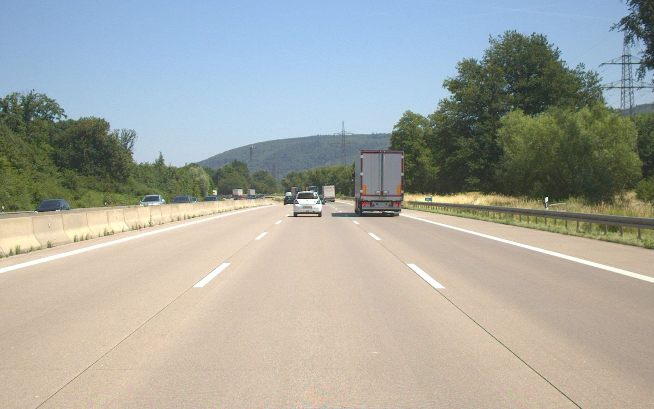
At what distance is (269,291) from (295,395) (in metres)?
8.66

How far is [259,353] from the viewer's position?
10.9 m

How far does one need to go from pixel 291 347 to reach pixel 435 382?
2433 millimetres

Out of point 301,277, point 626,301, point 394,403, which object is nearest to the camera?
point 394,403

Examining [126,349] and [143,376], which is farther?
[126,349]

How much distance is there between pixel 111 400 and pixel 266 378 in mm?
1470

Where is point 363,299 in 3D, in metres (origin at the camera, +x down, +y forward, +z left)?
(1.35, 16.06, -0.53)

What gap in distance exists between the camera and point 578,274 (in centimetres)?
2085

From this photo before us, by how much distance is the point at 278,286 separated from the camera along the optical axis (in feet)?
59.2

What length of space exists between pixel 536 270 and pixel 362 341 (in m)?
10.9

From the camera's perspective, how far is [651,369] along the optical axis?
395 inches

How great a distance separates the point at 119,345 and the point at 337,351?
7.00 feet

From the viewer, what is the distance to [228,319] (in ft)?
44.6

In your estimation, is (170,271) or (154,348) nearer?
(154,348)

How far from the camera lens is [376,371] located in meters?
9.74

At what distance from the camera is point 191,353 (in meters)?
10.7

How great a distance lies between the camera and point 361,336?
474 inches

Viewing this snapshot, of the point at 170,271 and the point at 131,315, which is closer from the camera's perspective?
the point at 131,315

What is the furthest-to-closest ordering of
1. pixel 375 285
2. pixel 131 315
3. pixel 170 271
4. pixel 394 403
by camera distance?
1. pixel 170 271
2. pixel 375 285
3. pixel 131 315
4. pixel 394 403

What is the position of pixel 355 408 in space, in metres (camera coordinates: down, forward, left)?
(1.44, 8.14, -0.21)

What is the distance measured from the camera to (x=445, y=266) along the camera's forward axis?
76.0 feet

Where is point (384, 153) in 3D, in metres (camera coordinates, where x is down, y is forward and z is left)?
(-2.75, 68.87, -3.49)

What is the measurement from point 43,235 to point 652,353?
69.0ft
